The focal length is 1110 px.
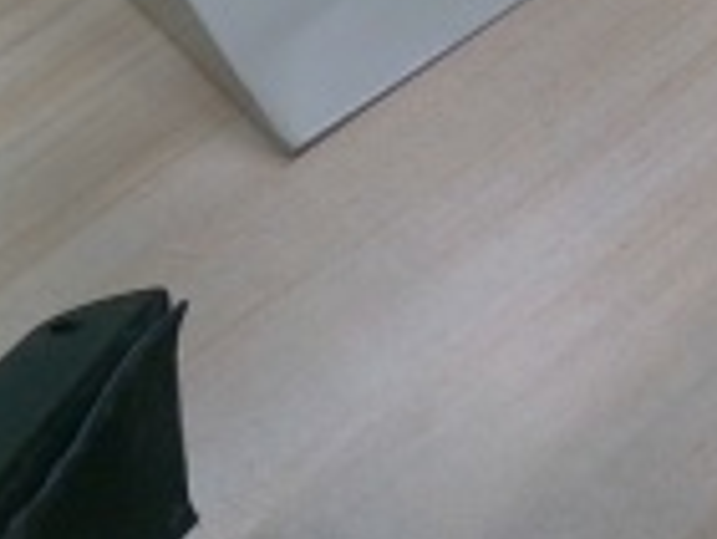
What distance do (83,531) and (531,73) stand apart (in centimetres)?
10.3

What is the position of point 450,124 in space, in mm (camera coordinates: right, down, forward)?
(13, -20, 155)

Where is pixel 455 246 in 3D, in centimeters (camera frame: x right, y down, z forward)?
(1.3, -0.3, 14.5)

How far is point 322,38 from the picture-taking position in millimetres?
162

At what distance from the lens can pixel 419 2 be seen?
6.51 inches

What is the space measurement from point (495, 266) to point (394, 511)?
1.38 inches

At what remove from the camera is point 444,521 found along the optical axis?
128 mm

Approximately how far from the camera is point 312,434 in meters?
0.134

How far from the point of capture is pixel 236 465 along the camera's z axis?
0.132 metres

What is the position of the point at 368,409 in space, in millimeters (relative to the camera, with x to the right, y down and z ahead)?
(2, 17, 135)

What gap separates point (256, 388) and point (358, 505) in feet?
0.064

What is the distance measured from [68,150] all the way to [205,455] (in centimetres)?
4.9

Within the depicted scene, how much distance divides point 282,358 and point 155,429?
0.157 feet

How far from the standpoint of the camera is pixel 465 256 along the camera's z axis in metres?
0.145

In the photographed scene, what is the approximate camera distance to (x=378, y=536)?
0.419 feet

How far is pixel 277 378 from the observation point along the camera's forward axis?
137mm

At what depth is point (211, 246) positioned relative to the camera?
0.482 feet
